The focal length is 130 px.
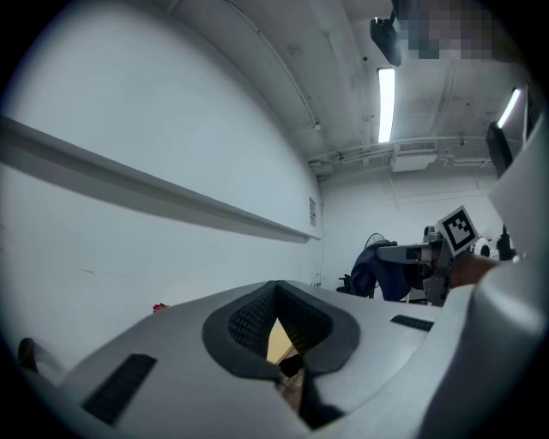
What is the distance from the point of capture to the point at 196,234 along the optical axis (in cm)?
77.2

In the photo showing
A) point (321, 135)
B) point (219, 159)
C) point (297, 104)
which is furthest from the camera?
point (321, 135)

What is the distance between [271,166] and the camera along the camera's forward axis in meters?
1.350

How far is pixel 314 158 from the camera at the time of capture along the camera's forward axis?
8.136 ft

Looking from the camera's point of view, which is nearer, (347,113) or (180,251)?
(180,251)

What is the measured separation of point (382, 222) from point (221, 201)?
292.3cm

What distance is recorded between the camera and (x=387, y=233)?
208.2 cm

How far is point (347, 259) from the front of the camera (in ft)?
7.928

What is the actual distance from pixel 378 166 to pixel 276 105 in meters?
2.666

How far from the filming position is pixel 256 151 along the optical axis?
3.780 feet

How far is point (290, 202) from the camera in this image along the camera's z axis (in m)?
1.655

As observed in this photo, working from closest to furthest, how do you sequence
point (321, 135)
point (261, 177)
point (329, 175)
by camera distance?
point (261, 177), point (321, 135), point (329, 175)

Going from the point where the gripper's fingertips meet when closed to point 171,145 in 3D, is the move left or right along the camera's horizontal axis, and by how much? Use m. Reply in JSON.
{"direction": "left", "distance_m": 0.550}

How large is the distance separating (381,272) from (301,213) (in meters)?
1.761

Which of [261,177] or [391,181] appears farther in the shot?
[391,181]

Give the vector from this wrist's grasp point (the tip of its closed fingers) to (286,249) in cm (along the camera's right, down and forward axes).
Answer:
(17.3, 38.3, 166.2)

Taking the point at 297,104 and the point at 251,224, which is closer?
the point at 251,224

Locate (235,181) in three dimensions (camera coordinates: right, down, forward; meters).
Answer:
(-0.281, -0.268, 0.901)

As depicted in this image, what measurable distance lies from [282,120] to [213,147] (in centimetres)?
154.5

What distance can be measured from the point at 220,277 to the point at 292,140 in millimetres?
2256

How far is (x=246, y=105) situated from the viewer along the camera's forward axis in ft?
3.506

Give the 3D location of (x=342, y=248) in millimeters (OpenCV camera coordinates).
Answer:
(1474, 650, 2545)

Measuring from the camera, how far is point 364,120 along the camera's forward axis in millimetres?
1560

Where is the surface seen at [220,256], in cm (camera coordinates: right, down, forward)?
(-39.9, 29.2, 91.0)

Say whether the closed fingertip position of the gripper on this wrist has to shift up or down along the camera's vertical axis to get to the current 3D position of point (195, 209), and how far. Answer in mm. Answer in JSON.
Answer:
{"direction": "up", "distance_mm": 109}

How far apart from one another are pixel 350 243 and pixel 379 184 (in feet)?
4.949

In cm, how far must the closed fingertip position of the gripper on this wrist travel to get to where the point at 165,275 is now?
82.0
